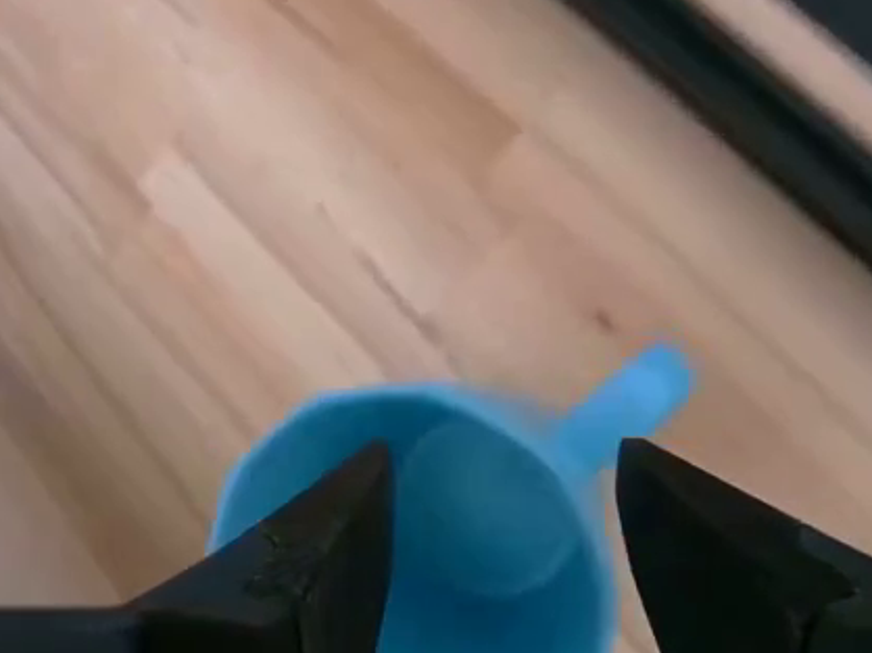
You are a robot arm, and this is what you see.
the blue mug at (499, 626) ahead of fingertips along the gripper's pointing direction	7.6 cm
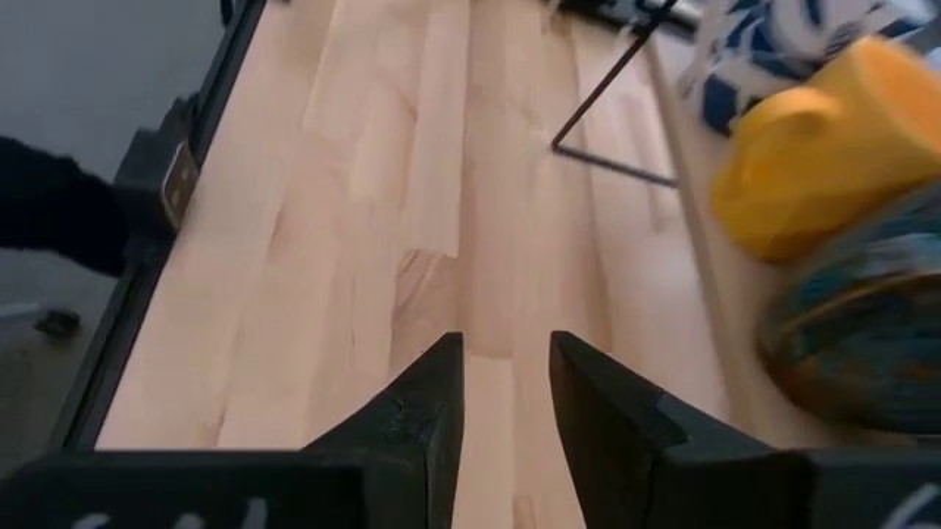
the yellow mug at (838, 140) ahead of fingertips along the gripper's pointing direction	13.0 cm
